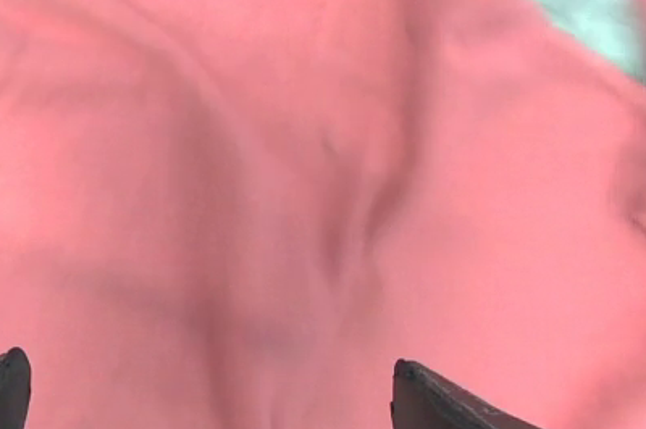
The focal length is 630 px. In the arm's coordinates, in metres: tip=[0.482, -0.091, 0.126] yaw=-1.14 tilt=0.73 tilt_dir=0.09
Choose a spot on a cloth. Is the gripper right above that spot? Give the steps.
Cloth: at (223, 158)
Going straight down, the gripper lands at: (142, 285)
Gap right in the picture ≈ 0.033 m
Gap up in the picture ≈ 0.050 m
Picture right, in the arm's axes = (cos(yaw), sin(yaw)) = (cos(-1.14), sin(-1.14)) = (0.418, -0.909)
Picture up, in the arm's axes = (-sin(yaw), cos(yaw)) = (0.909, 0.418)
Move = gap right × picture right + gap up × picture up = 0.033 × (0.418, -0.909) + 0.050 × (0.909, 0.418) = (0.059, -0.009) m
Goal = tip + move = (0.482, -0.091) + (0.059, -0.009) = (0.541, -0.100) m
Distance to move = √(0.059² + (-0.009)²) = 0.060 m
Lined up (within 0.02 m)? 0.060 ≥ 0.02, so no
